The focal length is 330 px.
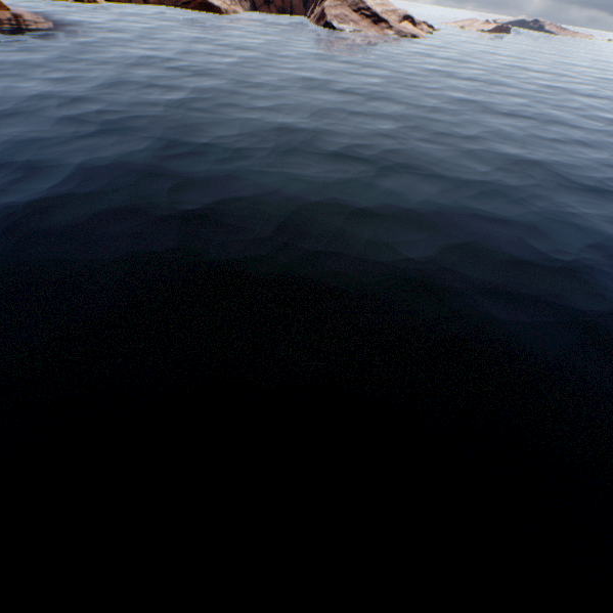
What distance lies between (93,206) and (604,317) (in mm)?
24259

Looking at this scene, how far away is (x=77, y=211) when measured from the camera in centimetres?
1607

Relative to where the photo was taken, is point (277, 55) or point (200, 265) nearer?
point (200, 265)

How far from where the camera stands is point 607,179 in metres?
26.1

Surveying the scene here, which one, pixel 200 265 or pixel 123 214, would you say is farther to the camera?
pixel 123 214

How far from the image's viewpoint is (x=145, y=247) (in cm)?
1457

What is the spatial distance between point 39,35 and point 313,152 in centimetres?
4860

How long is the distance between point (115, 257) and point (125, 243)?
1061mm

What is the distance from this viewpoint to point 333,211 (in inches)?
724

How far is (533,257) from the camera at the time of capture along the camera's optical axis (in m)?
16.9

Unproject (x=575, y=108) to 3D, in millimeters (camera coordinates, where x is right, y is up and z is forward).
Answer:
(36698, 26980, 44679)

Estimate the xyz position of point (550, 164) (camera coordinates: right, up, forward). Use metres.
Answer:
(20.39, 11.94, 27.39)

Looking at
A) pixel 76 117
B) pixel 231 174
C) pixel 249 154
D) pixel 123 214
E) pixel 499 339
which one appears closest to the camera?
pixel 499 339

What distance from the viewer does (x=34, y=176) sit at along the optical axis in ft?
59.3

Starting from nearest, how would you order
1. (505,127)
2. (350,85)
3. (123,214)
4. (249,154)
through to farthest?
(123,214) → (249,154) → (505,127) → (350,85)

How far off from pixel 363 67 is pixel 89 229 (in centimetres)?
5339

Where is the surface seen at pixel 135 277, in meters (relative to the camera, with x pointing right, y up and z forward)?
(-6.81, 1.15, 13.12)

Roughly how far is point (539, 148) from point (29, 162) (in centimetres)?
3966

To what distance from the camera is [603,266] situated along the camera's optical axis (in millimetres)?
16919

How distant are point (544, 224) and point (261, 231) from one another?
1700 cm

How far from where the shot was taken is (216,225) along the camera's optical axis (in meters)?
16.3

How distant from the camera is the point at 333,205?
18894 millimetres
